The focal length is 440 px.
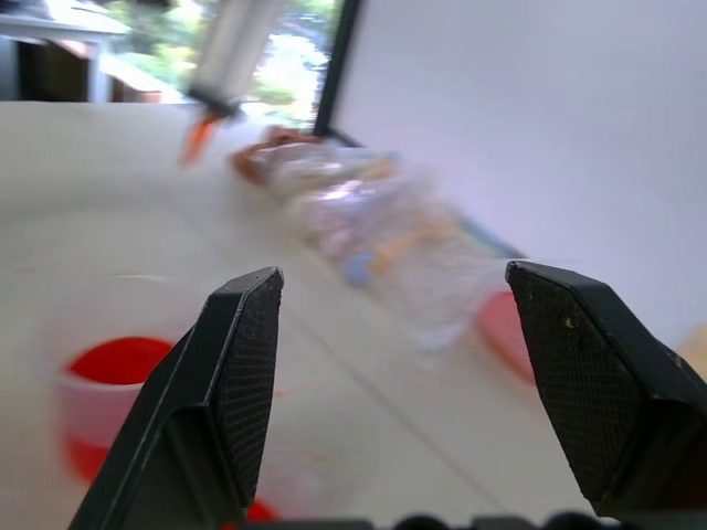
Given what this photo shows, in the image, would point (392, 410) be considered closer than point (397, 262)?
Yes

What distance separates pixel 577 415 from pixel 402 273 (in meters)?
0.422

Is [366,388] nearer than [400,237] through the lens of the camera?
Yes

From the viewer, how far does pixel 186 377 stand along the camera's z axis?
0.063 meters

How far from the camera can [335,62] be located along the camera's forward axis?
0.878m

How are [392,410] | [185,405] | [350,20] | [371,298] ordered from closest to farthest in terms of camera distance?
1. [185,405]
2. [392,410]
3. [371,298]
4. [350,20]

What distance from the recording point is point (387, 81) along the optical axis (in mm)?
816

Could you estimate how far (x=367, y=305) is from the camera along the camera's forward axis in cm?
49.1

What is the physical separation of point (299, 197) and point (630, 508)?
517 millimetres

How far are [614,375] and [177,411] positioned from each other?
0.063 m

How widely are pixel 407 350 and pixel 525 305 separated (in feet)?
1.194

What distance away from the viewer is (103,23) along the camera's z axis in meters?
1.053

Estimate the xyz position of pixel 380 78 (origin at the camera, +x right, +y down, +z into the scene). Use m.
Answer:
(0.063, -0.353, 0.825)

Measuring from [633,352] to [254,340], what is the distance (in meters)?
0.060

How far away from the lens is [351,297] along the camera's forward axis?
494mm

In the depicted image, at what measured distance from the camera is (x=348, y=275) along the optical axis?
1.667ft

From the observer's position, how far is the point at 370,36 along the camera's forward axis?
0.826m

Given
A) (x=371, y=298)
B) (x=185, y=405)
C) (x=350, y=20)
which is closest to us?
(x=185, y=405)

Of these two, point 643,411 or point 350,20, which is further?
point 350,20

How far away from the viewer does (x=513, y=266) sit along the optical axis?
0.101 m

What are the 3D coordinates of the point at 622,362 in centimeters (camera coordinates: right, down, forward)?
(4.0, 1.4, 6.3)

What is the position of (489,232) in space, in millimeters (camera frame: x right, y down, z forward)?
(234, -53, 718)
